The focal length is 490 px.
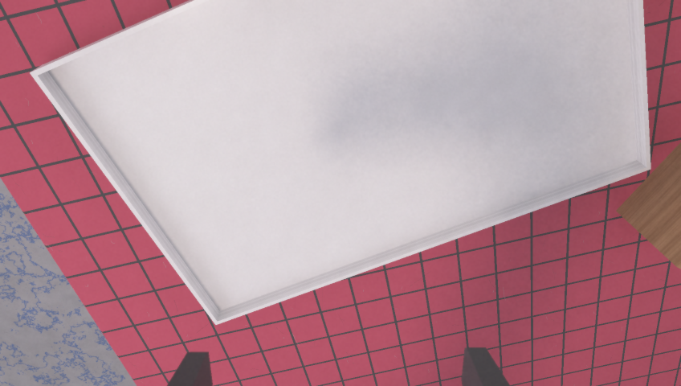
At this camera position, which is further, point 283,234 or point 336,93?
point 283,234

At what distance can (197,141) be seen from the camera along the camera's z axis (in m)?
0.287

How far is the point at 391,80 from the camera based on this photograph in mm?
280

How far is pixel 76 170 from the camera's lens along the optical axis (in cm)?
29.3

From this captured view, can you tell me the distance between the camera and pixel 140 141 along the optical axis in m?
0.284

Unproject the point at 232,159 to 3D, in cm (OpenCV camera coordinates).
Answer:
(-6.6, -2.0, 29.5)

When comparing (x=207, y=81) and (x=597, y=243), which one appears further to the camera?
(x=597, y=243)

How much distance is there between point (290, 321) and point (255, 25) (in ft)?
0.714

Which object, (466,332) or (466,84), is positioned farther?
(466,332)

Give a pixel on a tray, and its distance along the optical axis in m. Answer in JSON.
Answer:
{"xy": [350, 128], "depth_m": 0.292}

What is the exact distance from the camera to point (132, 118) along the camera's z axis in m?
0.277

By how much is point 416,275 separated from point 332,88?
15.7cm

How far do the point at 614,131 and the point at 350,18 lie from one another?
184mm

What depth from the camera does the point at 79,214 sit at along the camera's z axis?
1.010ft

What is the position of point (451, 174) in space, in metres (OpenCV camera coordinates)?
(0.072, -0.012, 0.315)

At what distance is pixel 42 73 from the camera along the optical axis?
0.835ft

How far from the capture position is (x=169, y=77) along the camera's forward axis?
0.267 m

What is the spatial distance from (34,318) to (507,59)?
132.1cm
